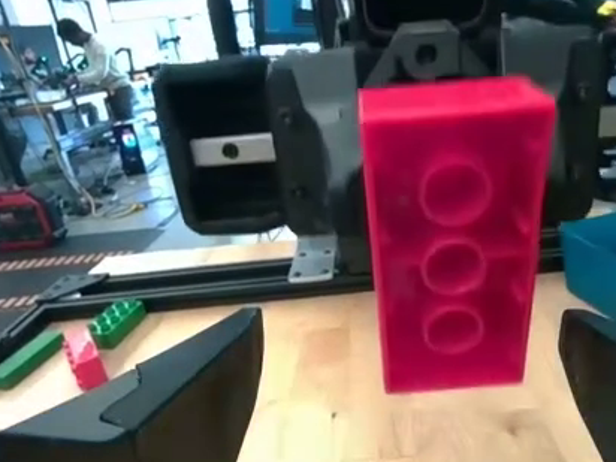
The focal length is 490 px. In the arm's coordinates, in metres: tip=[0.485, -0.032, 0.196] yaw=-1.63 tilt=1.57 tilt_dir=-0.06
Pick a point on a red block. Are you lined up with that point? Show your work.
Red block: at (455, 236)
Going straight down, the gripper lands: below the picture
Offset right in the picture ~ 0.008 m
Offset up in the picture ~ -0.016 m (measured in the arm's xy plane; from this camera angle, the point appears above the landing spot)
Picture right, in the arm's axes = (cos(yaw), sin(yaw)) = (cos(-1.63), sin(-1.63)) = (-0.059, -0.998)
Picture up, in the arm's axes = (-sin(yaw), cos(yaw)) = (0.998, -0.059)
Move = offset right * picture right + offset up * picture up = 0.008 * (-0.059, -0.998) + (-0.016) * (0.998, -0.059) = (-0.016, -0.007) m
New position = tip + move = (0.485, -0.032) + (-0.016, -0.007) = (0.469, -0.039) m
Length of the move = sqrt((-0.016)**2 + (-0.007)**2) = 0.017 m
Lined up (within 0.02 m)? 0.017 < 0.02, so yes
